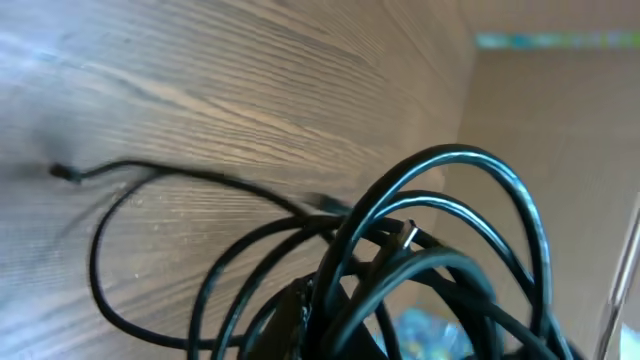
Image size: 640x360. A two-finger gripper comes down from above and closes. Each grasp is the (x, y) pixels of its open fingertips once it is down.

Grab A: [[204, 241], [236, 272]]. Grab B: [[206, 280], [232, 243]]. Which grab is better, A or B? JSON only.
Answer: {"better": "A", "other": "too_narrow"}

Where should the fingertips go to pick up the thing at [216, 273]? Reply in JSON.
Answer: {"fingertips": [[207, 251], [230, 270]]}

